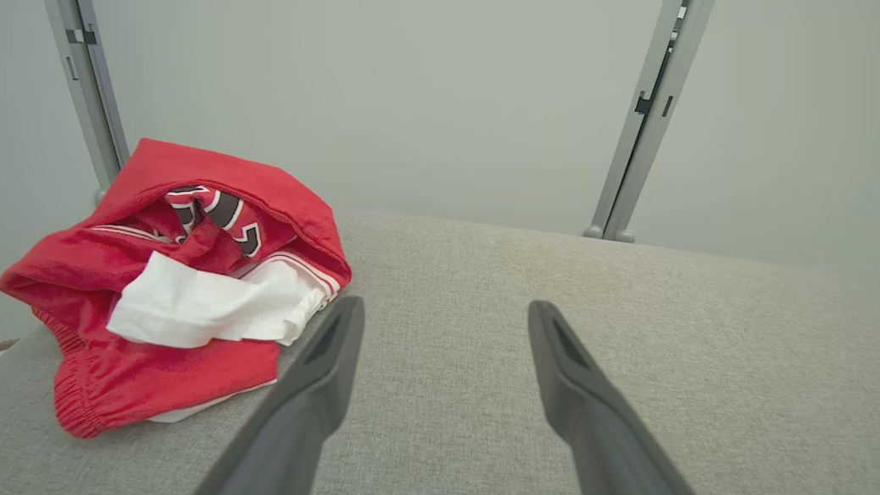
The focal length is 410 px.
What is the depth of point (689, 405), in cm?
27.2
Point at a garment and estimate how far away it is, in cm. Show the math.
Position in the image: (153, 260)
Edges: (55, 406), (293, 177)
Span in pixels = √((293 - 55)² + (406 - 177)²) = 330 px
Actual span ≈ 19.6 cm
Depth = focal length × actual span / span in pixels = 410 × 19.6 / 330 = 24.4 cm
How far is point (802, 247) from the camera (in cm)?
83.1
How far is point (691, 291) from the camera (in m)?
0.396
